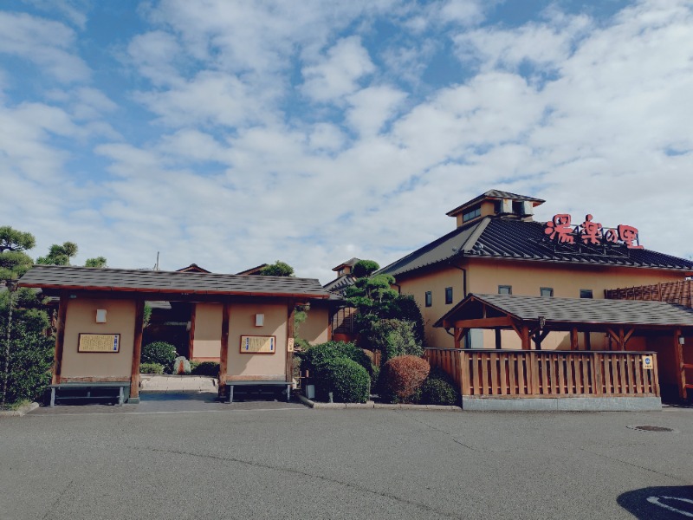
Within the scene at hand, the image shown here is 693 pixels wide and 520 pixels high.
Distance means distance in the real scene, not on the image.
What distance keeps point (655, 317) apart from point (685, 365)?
6.23ft

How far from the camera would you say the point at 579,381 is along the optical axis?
46.7 feet

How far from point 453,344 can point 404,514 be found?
1730 cm

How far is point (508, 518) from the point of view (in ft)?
17.5

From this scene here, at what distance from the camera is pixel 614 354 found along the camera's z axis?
1476cm

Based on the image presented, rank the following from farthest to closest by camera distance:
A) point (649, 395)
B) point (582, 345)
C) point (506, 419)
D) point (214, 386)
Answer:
1. point (582, 345)
2. point (214, 386)
3. point (649, 395)
4. point (506, 419)

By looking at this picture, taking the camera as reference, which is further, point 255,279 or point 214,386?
point 214,386

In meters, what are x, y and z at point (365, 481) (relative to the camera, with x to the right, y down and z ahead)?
(0.25, 3.00, 6.53)

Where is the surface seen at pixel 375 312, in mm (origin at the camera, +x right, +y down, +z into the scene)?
(1311, 2368, 21734)

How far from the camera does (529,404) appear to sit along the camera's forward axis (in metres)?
13.8

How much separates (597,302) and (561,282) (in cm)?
473

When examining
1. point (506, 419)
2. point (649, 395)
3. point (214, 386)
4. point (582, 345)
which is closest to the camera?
point (506, 419)

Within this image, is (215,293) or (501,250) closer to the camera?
(215,293)

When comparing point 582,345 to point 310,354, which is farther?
point 582,345

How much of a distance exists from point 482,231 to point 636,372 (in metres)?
10.6

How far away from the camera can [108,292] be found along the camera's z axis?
1350 cm

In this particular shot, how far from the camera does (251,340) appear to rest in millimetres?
14547

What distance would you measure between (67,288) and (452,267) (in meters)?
15.2

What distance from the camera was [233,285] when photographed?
47.1ft

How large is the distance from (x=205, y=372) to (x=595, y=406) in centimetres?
1670

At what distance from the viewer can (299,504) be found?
5.57m

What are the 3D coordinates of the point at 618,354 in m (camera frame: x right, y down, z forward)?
(8.33, 2.91, 14.76)

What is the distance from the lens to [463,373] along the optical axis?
13.7m
